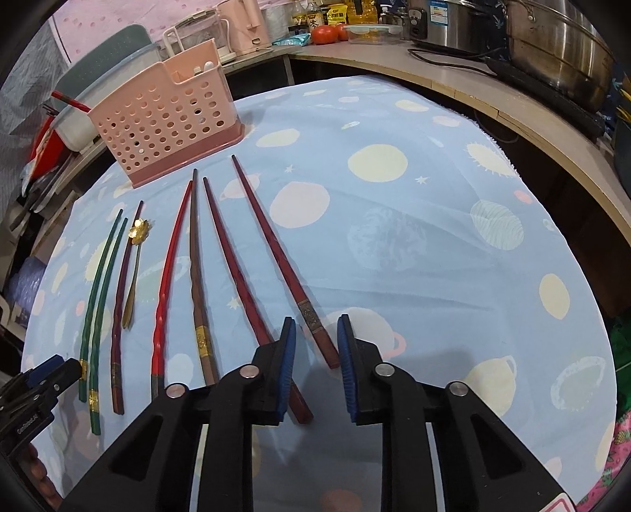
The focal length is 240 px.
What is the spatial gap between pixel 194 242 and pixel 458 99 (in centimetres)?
36.9

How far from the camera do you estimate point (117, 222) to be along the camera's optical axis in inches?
9.01

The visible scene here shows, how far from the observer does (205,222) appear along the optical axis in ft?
0.623

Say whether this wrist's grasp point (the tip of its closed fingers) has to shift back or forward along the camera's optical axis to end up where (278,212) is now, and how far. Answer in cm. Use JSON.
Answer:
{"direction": "forward", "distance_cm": 5.1}

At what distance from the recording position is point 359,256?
0.485 feet

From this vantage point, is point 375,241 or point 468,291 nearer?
point 468,291

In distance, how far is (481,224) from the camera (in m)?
0.147

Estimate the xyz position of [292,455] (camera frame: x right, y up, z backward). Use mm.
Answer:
(-12, -92, -92)

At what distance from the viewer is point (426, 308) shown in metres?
0.124

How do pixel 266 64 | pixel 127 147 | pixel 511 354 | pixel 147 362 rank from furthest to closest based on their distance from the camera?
pixel 266 64 > pixel 127 147 > pixel 147 362 > pixel 511 354

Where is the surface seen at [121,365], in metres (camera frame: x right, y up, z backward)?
(-0.147, -0.075, -0.128)

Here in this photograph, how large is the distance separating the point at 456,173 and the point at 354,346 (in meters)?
0.177

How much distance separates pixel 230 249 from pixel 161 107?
0.210m

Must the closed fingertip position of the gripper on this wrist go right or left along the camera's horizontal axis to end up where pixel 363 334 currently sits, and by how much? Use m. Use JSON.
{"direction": "right", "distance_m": 0.023}

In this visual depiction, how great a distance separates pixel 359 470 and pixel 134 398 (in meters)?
0.149

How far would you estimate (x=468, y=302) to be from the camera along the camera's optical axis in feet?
0.394

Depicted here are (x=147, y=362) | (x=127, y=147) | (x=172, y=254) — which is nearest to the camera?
(x=147, y=362)

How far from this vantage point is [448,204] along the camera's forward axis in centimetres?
15.9

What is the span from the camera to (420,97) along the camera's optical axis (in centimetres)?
29.0

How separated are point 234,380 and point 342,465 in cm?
7.1

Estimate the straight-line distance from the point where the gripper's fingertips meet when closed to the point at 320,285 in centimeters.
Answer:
2.8

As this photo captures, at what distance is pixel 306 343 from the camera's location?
0.408ft

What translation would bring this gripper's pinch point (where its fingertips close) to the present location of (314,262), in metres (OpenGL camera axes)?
(-0.003, 0.038, -0.022)

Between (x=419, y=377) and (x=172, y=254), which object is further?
(x=172, y=254)

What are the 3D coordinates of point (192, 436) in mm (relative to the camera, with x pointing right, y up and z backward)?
(-39, -54, -55)

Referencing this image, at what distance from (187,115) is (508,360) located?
0.365m

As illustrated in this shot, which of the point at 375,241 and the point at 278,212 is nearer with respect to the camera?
the point at 375,241
